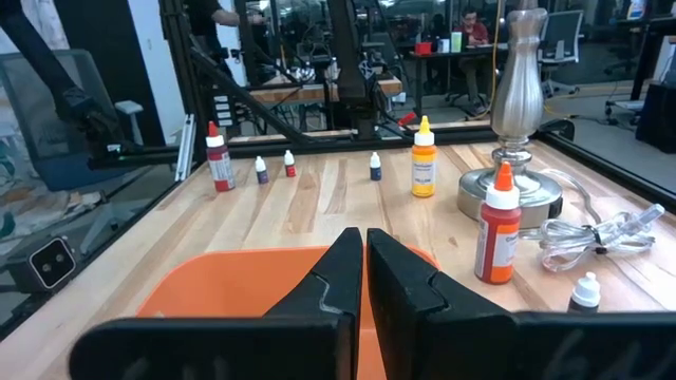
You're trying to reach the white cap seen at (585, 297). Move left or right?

right

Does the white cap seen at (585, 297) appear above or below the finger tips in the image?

below

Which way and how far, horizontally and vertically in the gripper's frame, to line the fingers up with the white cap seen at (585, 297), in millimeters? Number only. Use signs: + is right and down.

186, 119

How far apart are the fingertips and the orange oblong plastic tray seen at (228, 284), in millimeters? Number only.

208

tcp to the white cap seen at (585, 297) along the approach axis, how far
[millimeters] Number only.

126

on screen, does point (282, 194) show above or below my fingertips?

above

